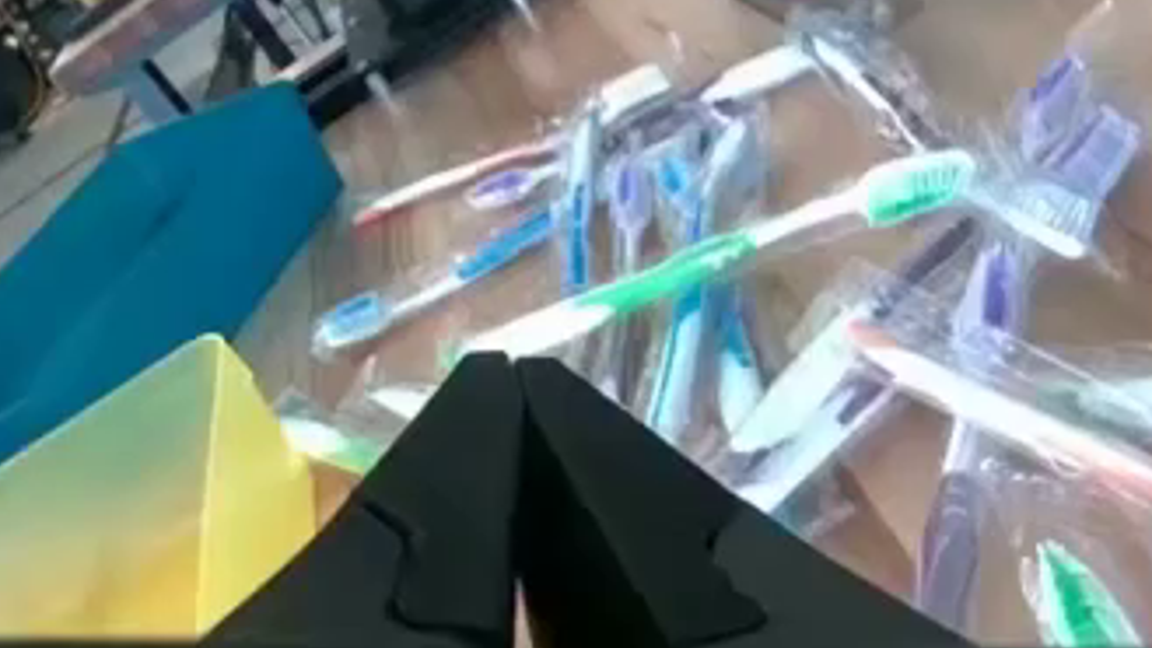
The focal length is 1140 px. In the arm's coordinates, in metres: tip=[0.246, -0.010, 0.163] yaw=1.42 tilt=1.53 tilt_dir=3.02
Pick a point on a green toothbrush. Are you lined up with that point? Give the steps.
Green toothbrush: at (905, 183)
Spot straight below the gripper: below the picture
Error right in the picture ≈ 0.075 m
Error up in the picture ≈ 0.225 m
Picture right, in the arm's axes = (cos(yaw), sin(yaw)) = (cos(1.42), sin(1.42)) = (0.150, 0.989)
Picture up, in the arm's axes = (-sin(yaw), cos(yaw)) = (-0.989, 0.150)
Move = error right × picture right + error up × picture up = 0.075 × (0.150, 0.989) + 0.225 × (-0.989, 0.150) = (-0.211, 0.108) m
Target = tip + move = (0.246, -0.010) + (-0.211, 0.108) = (0.035, 0.098) m
Length of the move = √((-0.211)² + 0.108²) = 0.237 m
Lined up (within 0.02 m)? 0.237 ≥ 0.02, so no
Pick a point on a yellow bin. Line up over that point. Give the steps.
Yellow bin: at (113, 541)
Spot straight below the gripper: below the picture
Error right in the picture ≈ -0.259 m
Error up in the picture ≈ 0.294 m
Picture right, in the arm's axes = (cos(yaw), sin(yaw)) = (cos(1.42), sin(1.42)) = (0.150, 0.989)
Picture up, in the arm's axes = (-sin(yaw), cos(yaw)) = (-0.989, 0.150)
Move = error right × picture right + error up × picture up = -0.259 × (0.150, 0.989) + 0.294 × (-0.989, 0.150) = (-0.330, -0.212) m
Target = tip + move = (0.246, -0.010) + (-0.330, -0.212) = (-0.084, -0.222) m
Length of the move = √((-0.330)² + (-0.212)²) = 0.392 m
Already lined up (within 0.02 m)? 0.392 ≥ 0.02, so no
